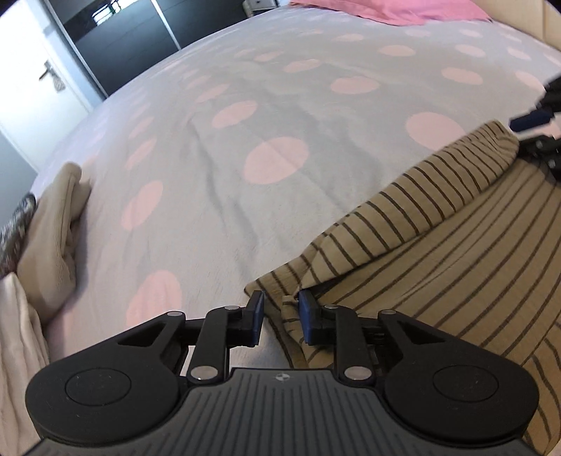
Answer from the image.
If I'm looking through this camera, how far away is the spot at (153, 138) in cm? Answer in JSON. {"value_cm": 40.6}
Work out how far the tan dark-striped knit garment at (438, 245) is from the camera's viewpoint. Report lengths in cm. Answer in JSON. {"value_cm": 14.7}
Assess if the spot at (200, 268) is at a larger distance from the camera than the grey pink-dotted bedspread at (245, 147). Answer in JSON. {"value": false}
